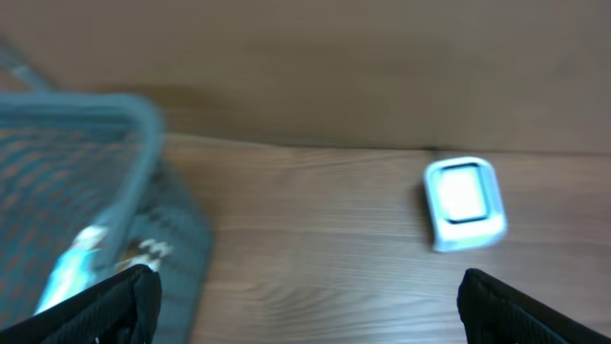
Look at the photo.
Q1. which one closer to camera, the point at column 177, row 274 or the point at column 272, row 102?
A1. point at column 177, row 274

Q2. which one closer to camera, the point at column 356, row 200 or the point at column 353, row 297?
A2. point at column 353, row 297

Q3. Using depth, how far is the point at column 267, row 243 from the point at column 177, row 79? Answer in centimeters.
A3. 30.0

